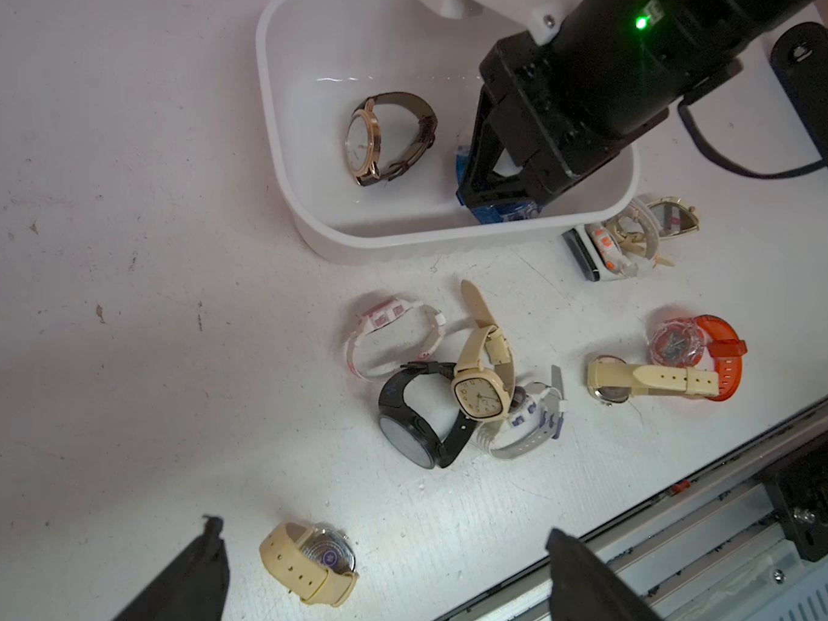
State the up/down offset of the cream-strapped watch located at (305, 576) from the gripper's pointing line in the tool frame. Measure in inches.
3.4 in down.

What lateral offset separates the cream-strapped watch located at (305, 576) from the gripper's fingertips? Measure in inches.
1.4 in left.

Measured only along the gripper's pointing direction, how far away from the fingertips is the cream-strapped watch located at (305, 576)? Measure in inches.
2.1 in.

